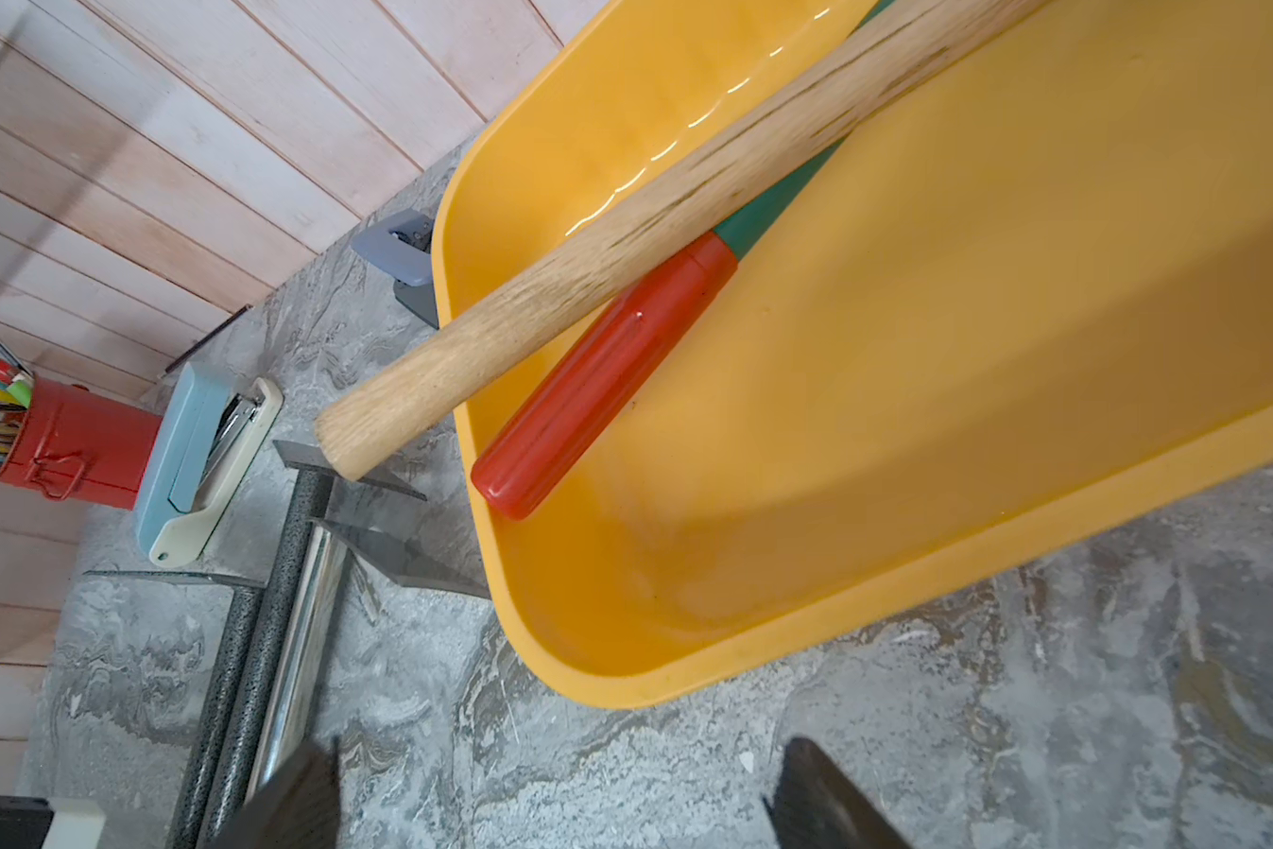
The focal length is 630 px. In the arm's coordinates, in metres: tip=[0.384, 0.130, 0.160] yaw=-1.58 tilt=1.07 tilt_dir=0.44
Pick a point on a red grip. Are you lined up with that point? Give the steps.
Red grip: at (591, 384)
Spot straight below the gripper: (849, 766)
Offset right in the picture ≈ -0.041 m
Offset up in the picture ≈ 0.105 m
Picture right, in the arm's axes = (cos(yaw), sin(yaw)) = (cos(-1.58), sin(-1.58)) = (-0.009, -1.000)
Picture up, in the arm's axes = (-sin(yaw), cos(yaw)) = (1.000, -0.009)
Move = offset right * picture right + offset up * picture up = -0.041 * (-0.009, -1.000) + 0.105 * (1.000, -0.009) = (0.105, 0.040) m
Goal = tip + move = (0.384, 0.130) + (0.105, 0.040) = (0.489, 0.170) m
Length of the move = sqrt(0.105^2 + 0.040^2) = 0.112 m
Lined up (within 0.02 m)? 0.112 >= 0.02, so no
